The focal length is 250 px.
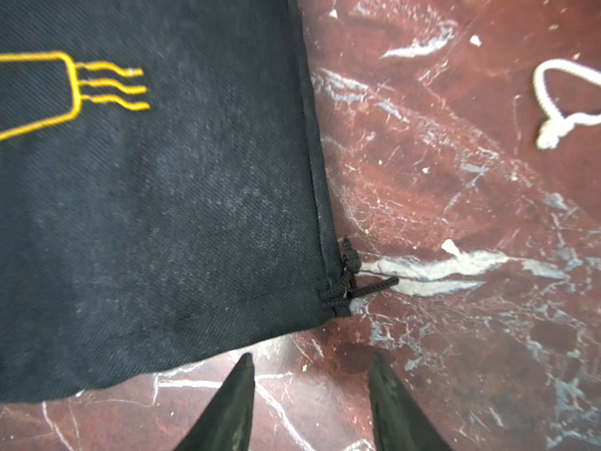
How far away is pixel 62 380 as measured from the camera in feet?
0.316

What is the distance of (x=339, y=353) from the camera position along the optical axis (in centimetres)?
13.4

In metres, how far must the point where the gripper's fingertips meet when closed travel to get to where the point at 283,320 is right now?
0.020

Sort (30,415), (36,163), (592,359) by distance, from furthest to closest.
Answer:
(30,415) → (592,359) → (36,163)

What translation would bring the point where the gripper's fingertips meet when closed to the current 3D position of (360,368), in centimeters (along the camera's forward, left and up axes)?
(3.7, -2.8, -2.0)

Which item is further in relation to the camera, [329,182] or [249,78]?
[329,182]

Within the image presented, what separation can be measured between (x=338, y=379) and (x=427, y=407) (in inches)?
1.82

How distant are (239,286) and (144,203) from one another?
4.5 cm

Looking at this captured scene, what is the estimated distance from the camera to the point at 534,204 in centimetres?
12.3

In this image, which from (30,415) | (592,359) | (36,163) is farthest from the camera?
(30,415)

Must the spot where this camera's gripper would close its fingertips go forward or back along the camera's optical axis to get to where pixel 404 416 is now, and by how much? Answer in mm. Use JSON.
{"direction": "back", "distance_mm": 30}

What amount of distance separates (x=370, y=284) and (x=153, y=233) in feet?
0.329

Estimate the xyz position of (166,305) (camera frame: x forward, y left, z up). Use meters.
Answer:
(0.097, 0.050, -0.028)

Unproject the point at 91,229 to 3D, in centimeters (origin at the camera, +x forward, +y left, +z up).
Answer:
(9.2, 7.3, -0.1)

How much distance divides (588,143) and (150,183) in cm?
20.0

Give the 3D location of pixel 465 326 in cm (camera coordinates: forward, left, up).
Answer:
(12.6, -8.4, -4.8)

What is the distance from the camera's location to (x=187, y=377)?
14.5cm

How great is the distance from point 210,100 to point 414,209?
0.106 meters

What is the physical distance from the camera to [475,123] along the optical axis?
0.127 meters

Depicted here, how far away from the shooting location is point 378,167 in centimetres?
13.3

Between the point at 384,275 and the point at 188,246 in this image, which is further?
the point at 384,275

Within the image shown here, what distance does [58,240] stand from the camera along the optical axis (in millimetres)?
93

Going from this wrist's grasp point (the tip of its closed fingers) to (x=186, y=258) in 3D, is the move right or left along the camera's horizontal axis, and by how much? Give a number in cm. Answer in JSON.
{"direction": "left", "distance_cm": 4.7}

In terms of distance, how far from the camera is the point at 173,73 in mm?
90

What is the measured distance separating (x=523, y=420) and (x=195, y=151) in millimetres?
190

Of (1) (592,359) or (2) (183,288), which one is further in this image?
(1) (592,359)

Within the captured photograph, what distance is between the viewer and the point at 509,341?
4.86 inches
